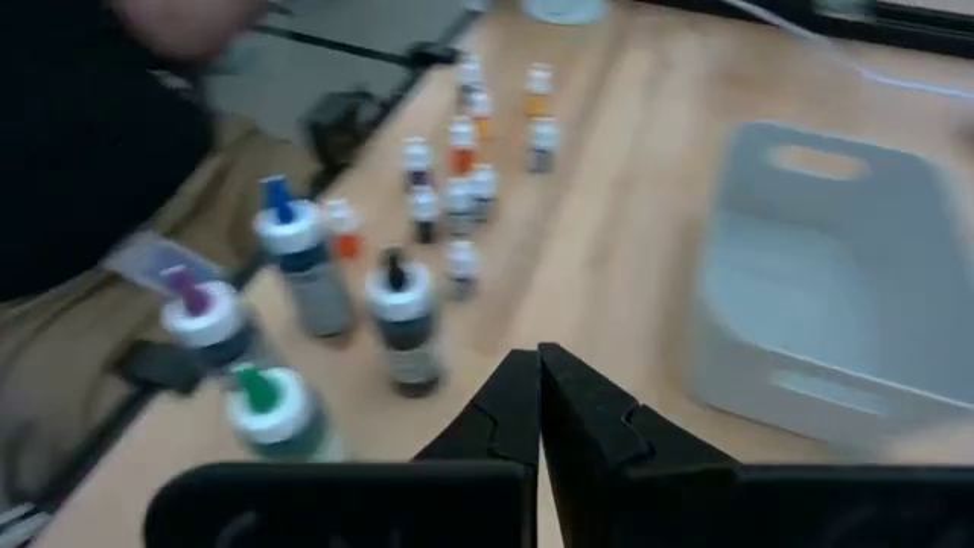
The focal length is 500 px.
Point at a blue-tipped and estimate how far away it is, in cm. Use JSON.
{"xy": [276, 183], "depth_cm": 24.1}
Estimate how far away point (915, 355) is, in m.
0.278
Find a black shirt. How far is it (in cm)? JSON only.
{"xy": [107, 134], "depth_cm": 57.5}
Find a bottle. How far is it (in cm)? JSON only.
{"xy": [289, 226], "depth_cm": 25.5}
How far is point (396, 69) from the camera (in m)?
1.864
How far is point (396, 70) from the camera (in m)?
1.855
